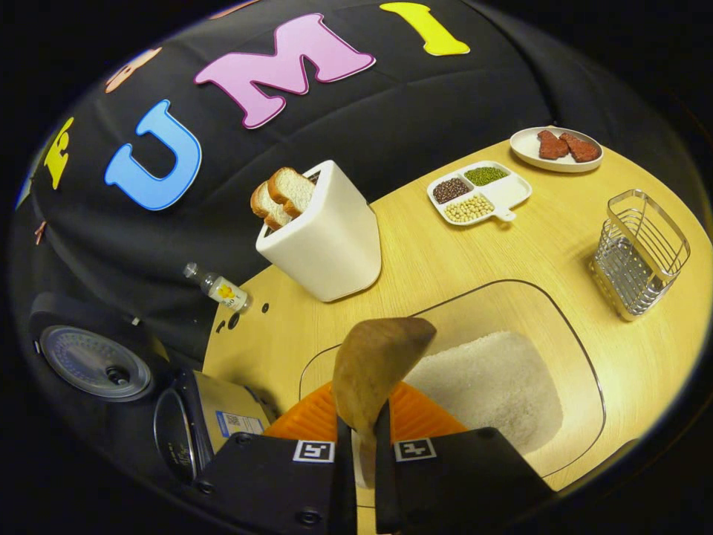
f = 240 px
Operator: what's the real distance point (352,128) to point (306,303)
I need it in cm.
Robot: 46.5 cm
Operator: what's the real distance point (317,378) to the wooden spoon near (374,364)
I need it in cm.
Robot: 26.5 cm
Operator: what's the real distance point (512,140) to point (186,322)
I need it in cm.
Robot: 122.1 cm
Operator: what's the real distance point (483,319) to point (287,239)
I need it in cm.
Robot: 25.5 cm
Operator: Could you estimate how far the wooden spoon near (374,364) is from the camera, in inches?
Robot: 3.6 in
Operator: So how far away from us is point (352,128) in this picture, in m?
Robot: 0.480 m
